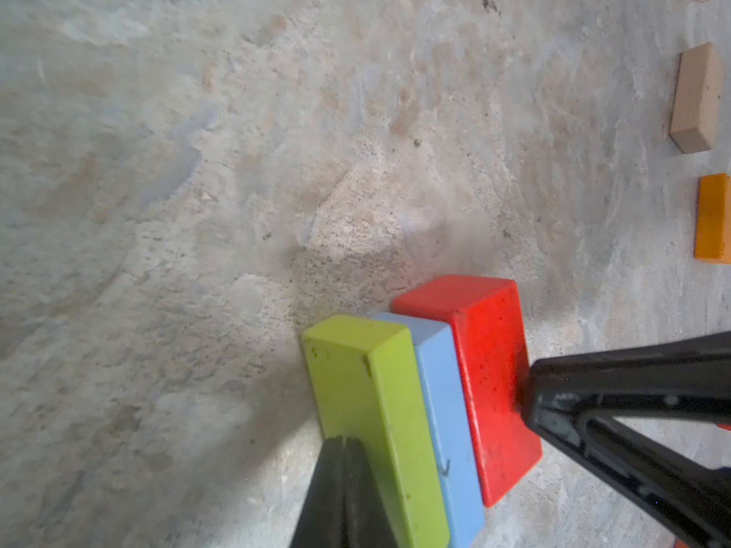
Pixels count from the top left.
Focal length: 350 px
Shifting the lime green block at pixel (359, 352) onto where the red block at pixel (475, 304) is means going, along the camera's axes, 3.5 centimetres right, 0.8 centimetres up and 1.8 centimetres forward.
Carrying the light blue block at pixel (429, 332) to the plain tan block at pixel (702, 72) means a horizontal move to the right in the frame.
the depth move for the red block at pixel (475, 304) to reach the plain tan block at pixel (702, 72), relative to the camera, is farther
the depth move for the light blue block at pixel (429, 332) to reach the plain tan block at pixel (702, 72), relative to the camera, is farther
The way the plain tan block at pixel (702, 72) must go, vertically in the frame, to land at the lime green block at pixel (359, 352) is down.
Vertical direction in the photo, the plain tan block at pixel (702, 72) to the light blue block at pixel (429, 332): down.
